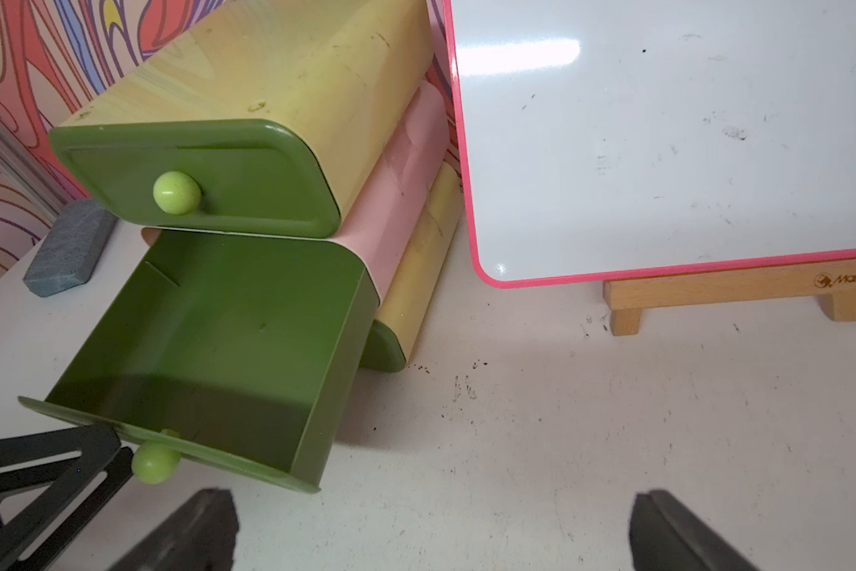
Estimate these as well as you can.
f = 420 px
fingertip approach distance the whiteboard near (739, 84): 240 mm
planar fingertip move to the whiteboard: 197 mm to the right / 71 mm up
